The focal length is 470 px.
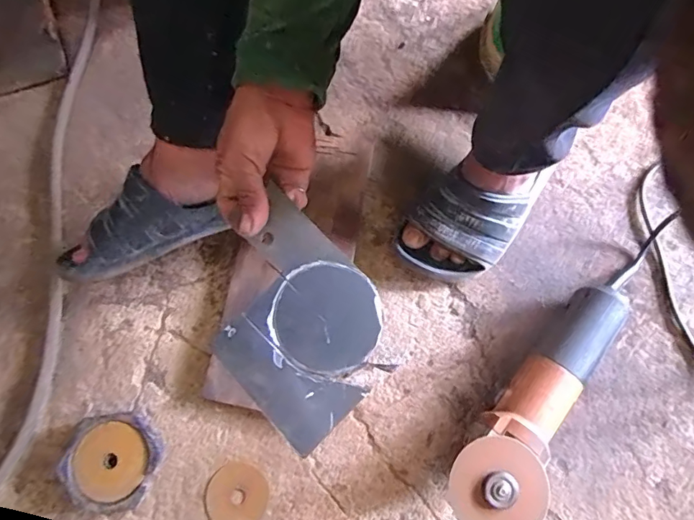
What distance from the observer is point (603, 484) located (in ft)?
1.601

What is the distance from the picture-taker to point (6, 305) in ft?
1.868

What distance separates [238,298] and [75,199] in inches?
10.06

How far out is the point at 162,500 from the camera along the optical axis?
501 millimetres

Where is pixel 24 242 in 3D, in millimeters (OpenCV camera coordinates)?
(-402, -22, 599)

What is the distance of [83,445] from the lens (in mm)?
499

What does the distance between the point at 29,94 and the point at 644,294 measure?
0.830 m

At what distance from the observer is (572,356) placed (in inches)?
18.44

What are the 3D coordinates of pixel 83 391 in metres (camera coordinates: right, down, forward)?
(-0.296, 0.149, 0.535)

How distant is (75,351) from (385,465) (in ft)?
1.231

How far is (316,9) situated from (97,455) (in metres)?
0.479

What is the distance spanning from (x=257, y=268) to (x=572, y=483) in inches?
16.50

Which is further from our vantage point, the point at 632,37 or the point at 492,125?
the point at 492,125

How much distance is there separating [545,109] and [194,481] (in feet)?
1.677

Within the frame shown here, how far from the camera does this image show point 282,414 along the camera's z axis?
350 millimetres

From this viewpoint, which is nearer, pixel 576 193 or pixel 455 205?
pixel 455 205

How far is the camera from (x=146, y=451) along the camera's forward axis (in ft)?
1.645

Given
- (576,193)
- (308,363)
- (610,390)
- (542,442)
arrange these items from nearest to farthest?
(308,363), (542,442), (610,390), (576,193)

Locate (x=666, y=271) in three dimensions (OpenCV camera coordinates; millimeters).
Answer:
(377, 13, 545)

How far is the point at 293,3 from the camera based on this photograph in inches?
12.91

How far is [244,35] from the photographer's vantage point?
34.3 cm

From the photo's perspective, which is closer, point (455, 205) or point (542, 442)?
point (542, 442)

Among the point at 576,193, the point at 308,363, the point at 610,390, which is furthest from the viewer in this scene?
the point at 576,193
